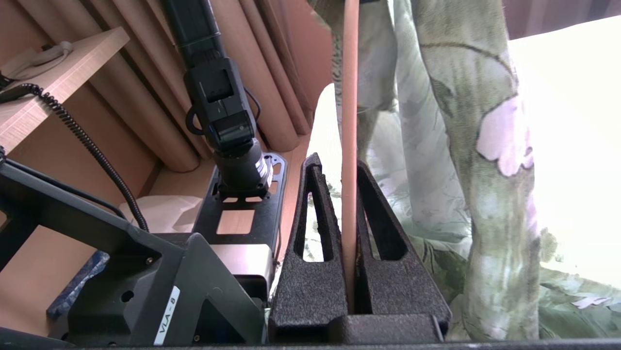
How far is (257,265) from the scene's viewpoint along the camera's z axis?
0.470 meters

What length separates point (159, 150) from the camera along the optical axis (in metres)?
1.676

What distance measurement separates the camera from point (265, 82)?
1330 millimetres

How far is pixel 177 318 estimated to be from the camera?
226 millimetres

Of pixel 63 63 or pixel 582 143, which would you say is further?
pixel 63 63

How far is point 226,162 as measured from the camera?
0.535 m

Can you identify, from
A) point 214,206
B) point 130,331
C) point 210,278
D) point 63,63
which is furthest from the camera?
point 63,63

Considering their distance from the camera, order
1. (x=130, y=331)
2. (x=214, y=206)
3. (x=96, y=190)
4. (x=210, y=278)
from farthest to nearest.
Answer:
(x=96, y=190) → (x=214, y=206) → (x=210, y=278) → (x=130, y=331)

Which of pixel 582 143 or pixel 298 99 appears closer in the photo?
pixel 582 143

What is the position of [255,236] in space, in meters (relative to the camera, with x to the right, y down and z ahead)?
(-0.094, 0.100, 0.517)

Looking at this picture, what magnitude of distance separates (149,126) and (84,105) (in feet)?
0.903

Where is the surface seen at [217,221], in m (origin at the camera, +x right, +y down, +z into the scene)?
(-0.169, 0.081, 0.553)

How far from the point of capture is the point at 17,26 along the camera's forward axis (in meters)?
1.134

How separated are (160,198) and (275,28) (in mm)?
1006

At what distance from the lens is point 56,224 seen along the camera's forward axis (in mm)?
203

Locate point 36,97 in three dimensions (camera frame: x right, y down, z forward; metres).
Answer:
(-0.719, -0.201, 0.805)

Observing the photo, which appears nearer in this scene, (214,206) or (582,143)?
(582,143)

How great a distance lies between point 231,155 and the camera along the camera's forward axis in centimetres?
52.9

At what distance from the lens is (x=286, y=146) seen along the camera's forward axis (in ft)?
5.142

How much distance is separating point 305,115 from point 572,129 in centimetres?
122.3

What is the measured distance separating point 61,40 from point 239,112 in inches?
47.01

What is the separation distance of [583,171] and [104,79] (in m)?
1.675

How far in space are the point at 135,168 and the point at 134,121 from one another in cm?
24.7
